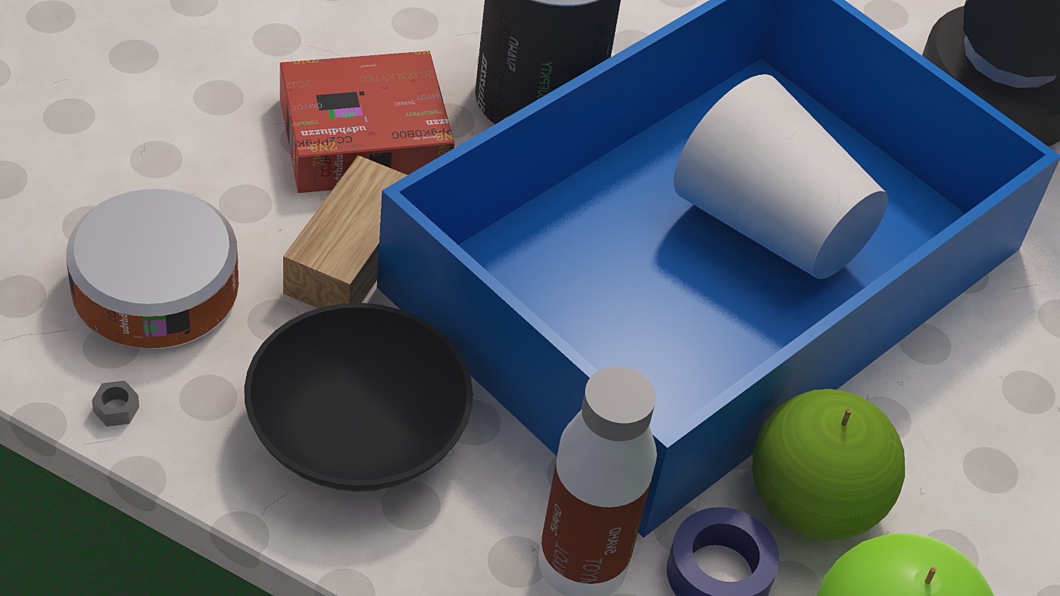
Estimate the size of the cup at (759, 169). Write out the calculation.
Real size ≈ 11.0 cm
Edge pixels: (705, 115), (850, 260)
Size in pixels = √((850 - 705)² + (260 - 115)²) = 205 px
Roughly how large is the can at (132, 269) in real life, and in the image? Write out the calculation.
Real size ≈ 8.4 cm
Edge pixels: (68, 273), (238, 264)
Size in pixels = √((238 - 68)² + (273 - 264)²) = 170 px
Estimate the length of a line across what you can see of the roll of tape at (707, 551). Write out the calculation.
Real size ≈ 5.1 cm
Edge pixels: (670, 551), (777, 551)
Size in pixels = 777 - 670 = 107 px
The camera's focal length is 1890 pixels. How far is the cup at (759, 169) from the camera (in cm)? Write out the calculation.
Depth = focal length × real size / size in pixels = 1890 × 11.0 / 205 = 101.4 cm
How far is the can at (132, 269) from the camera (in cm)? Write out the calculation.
Depth = focal length × real size / size in pixels = 1890 × 8.4 / 170 = 93.4 cm
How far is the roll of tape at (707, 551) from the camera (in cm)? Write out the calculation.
Depth = focal length × real size / size in pixels = 1890 × 5.1 / 107 = 90.1 cm
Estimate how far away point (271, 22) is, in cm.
111.4
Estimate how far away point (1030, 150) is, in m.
1.00
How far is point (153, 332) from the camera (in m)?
0.94
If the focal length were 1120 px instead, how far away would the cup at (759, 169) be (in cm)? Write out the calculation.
Depth = focal length × real size / size in pixels = 1120 × 11.0 / 205 = 60.1 cm
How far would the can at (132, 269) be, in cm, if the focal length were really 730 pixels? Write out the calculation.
Depth = focal length × real size / size in pixels = 730 × 8.4 / 170 = 36.1 cm
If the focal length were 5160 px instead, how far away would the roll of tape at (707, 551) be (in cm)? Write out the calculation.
Depth = focal length × real size / size in pixels = 5160 × 5.1 / 107 = 245.9 cm
